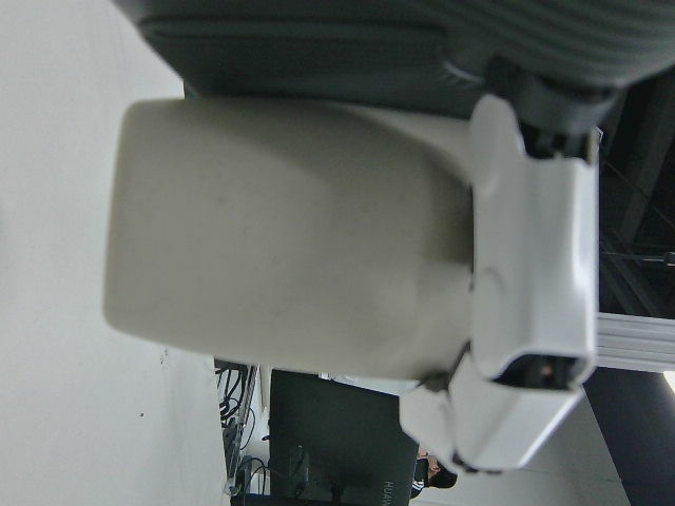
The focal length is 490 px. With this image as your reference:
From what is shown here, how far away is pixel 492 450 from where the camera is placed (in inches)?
3.66

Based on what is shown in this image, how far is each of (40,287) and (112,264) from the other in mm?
288

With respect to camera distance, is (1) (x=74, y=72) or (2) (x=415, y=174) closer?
(2) (x=415, y=174)

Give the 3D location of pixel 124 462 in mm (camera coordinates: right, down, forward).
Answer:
(-211, 208, 479)

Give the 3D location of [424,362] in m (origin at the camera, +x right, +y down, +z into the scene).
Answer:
(0.018, 0.023, 0.101)

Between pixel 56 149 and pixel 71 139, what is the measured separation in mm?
18

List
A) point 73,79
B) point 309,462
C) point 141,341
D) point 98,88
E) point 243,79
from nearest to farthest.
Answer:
point 243,79, point 73,79, point 98,88, point 141,341, point 309,462

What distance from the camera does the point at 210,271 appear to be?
97 mm

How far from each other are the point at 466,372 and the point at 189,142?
72 mm

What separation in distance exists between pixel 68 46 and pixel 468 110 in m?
0.348

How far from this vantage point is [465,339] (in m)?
0.100

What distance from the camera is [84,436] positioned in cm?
40.6

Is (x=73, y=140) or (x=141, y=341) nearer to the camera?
(x=73, y=140)

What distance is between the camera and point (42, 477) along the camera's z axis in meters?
0.357

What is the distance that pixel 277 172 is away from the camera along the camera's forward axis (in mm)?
97

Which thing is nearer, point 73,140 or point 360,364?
point 360,364

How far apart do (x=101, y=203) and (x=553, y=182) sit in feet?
1.308

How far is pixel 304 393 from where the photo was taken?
999 mm

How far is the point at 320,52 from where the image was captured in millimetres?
82

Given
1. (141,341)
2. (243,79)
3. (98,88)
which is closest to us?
(243,79)

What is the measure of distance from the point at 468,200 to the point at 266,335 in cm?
5.0

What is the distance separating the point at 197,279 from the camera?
0.097 metres

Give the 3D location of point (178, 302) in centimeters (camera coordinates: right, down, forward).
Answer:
(-3.3, 1.0, 9.9)
